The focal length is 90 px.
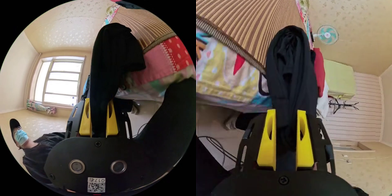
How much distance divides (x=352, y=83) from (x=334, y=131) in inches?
52.02

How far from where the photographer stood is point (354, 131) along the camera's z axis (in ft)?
6.260

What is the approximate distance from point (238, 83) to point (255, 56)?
0.211 ft

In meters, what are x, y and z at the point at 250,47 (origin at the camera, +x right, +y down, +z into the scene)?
(-0.080, -0.099, 0.140)

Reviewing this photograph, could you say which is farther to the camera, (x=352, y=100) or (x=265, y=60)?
(x=352, y=100)

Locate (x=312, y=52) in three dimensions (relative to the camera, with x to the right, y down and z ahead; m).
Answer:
(0.144, -0.342, 0.612)

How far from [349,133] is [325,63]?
1890mm

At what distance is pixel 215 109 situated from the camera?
1.703 feet

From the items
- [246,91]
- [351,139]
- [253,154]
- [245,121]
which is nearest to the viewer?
[253,154]

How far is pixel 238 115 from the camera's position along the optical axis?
0.625 m

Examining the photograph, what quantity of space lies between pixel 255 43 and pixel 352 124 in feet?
8.437

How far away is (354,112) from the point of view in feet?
6.662

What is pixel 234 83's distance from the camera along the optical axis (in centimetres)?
13.6

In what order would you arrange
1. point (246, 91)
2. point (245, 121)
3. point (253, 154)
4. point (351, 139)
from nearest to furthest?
point (253, 154) → point (246, 91) → point (245, 121) → point (351, 139)

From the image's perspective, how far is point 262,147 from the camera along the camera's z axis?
6.5 cm

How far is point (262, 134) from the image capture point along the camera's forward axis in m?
0.077

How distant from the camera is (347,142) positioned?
188.5 centimetres

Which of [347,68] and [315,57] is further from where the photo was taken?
[347,68]

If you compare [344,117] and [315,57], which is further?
[344,117]

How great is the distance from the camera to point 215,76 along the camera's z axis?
98mm

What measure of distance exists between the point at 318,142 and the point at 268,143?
0.153 feet

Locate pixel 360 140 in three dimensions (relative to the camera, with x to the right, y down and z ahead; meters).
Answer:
(1.839, 1.047, 1.796)

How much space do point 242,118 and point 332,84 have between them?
6.448 ft
